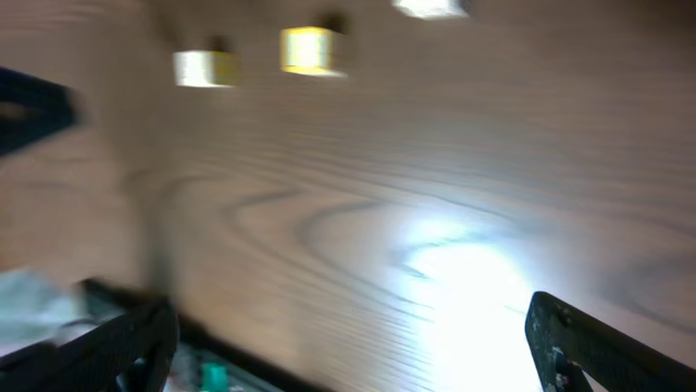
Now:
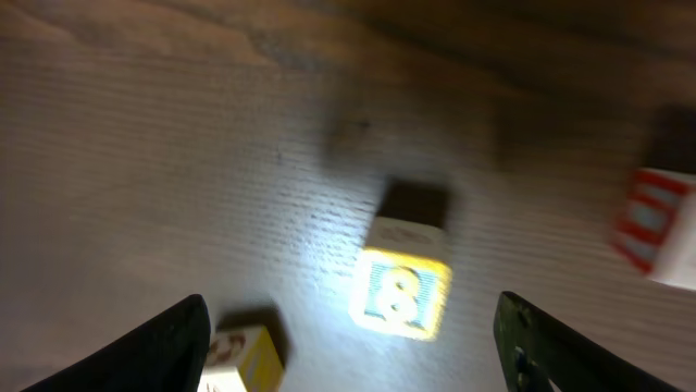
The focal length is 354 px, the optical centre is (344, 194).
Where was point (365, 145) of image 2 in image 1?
out of view
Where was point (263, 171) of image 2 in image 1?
[267, 27]
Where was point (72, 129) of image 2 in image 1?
[195, 32]
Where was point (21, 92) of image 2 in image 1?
[178, 20]
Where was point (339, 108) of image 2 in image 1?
out of view
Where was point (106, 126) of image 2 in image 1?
[208, 26]
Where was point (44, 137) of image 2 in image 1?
[185, 40]
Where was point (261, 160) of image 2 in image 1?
[266, 21]
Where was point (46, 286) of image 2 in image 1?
[183, 125]
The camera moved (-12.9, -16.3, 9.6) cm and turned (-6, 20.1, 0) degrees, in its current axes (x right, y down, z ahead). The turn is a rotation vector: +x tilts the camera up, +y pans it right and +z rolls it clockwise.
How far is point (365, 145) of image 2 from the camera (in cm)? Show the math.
Same point in image 1: out of view, so can't triangulate
Depth ≈ 13.7 cm
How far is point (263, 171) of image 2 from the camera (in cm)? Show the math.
Same point in image 1: (267, 27)
Lens distortion: small
With the camera's turn undone = (267, 27) rotated by (6, -20.1, 0) degrees = (109, -54)
Shift in y = -54 - 171 = -225 px
Pixels from centre = -54 - 194 = -248 px
Depth = (focal length × move down - pixels from centre × move ahead) / shift = (354 × (-16.3) - (-248) × 9.6) / (-225) = (-5770.2 - (-2380.8)) / (-225) = -3389.4 / (-225) = 15.1 cm
